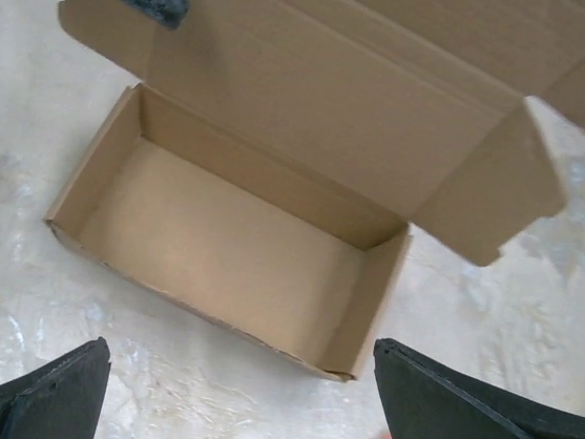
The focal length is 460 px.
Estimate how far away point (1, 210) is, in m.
0.277
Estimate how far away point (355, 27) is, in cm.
19.8
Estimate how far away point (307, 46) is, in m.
0.211
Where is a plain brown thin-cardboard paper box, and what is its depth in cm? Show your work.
Position in the image: (321, 125)
Edges: (63, 189), (561, 189)
Size in pixels = 561 - 63 = 498 px
Actual size ~ 23.8 cm
Depth = focal length * actual size / size in pixels = 460 * 23.8 / 498 = 22.0 cm
